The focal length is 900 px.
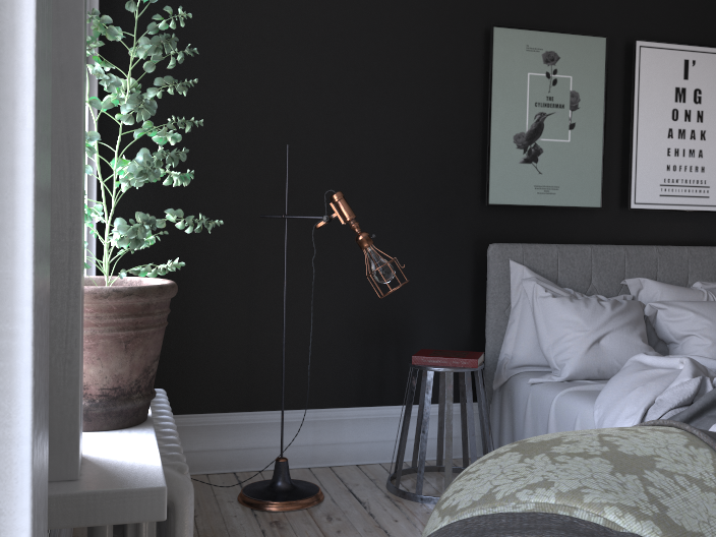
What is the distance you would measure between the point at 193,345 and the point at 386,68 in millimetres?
1915

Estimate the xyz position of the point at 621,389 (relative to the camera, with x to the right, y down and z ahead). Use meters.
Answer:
(1.21, 0.55, 4.10)

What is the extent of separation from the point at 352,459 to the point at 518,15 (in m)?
2.82

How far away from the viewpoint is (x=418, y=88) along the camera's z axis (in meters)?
5.26

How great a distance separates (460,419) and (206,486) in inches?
61.4

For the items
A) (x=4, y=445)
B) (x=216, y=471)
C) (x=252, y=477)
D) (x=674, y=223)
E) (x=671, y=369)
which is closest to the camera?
(x=4, y=445)

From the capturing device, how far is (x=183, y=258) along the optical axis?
496 cm

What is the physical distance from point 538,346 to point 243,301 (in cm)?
168

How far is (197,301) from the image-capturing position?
16.4 ft

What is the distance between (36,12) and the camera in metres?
0.64

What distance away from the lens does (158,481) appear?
5.72ft

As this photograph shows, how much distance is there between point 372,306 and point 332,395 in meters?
0.56

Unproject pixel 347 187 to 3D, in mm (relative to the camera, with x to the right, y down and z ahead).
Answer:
(-60, -465, 5178)

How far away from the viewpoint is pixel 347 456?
5225mm

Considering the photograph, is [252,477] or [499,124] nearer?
[252,477]

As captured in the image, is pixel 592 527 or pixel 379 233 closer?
pixel 592 527

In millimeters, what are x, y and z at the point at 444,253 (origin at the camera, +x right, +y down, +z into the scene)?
(519, -88, 5357)

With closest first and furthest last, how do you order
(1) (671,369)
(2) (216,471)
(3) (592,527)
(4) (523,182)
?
(3) (592,527) < (1) (671,369) < (2) (216,471) < (4) (523,182)

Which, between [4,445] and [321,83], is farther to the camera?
[321,83]

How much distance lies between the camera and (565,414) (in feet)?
14.4

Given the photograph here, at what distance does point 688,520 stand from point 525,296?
422cm

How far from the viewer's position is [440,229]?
5339 mm

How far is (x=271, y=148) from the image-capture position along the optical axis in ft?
16.6
